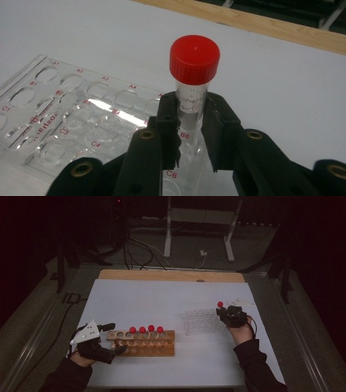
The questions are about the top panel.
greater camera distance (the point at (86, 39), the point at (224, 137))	the point at (86, 39)
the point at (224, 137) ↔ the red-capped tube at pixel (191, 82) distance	2.8 cm
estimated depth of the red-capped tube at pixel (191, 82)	6.2 cm
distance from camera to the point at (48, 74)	14.1 cm
